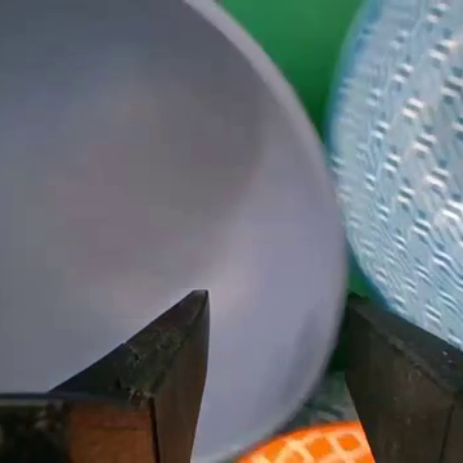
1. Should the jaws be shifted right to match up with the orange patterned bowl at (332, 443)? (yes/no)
yes
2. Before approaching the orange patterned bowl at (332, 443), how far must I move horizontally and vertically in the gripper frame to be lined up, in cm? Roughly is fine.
right 2 cm, down 6 cm
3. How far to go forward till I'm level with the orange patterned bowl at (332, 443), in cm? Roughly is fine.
about 1 cm
